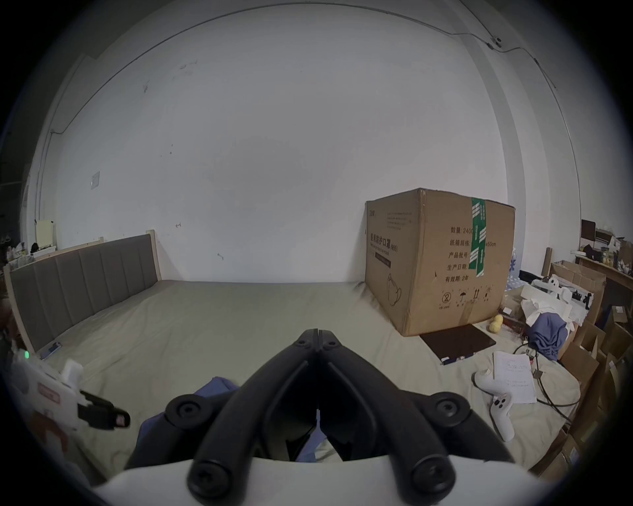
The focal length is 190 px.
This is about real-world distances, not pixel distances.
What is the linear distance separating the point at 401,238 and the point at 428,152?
2.820 feet

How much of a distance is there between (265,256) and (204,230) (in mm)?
453

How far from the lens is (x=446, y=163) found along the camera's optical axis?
100.9 cm

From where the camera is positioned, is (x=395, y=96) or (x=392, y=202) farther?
(x=395, y=96)

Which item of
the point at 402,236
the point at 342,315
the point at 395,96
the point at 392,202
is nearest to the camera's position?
the point at 402,236

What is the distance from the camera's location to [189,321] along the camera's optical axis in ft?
2.03

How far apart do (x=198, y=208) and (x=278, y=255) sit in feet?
2.04

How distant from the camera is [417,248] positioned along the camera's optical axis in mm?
510

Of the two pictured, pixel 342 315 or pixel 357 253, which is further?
pixel 357 253

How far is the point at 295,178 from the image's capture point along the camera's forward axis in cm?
104.0

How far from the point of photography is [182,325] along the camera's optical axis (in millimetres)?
585

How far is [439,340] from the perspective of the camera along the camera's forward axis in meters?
0.51

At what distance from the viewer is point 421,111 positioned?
0.93 m

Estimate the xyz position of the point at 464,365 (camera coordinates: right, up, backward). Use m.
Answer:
(0.428, -0.324, -0.365)

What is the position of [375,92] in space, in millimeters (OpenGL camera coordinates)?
(395, 1079, -915)

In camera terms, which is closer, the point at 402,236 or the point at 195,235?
the point at 402,236

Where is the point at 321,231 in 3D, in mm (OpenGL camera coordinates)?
(34, 132, -1105)

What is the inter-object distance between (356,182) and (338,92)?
2.136 feet

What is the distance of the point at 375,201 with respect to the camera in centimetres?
91.3

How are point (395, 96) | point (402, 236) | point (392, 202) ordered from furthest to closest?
point (395, 96)
point (392, 202)
point (402, 236)

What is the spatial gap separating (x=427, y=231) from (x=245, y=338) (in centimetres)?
67.3

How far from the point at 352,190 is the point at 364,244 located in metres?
0.34

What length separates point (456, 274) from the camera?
516 mm
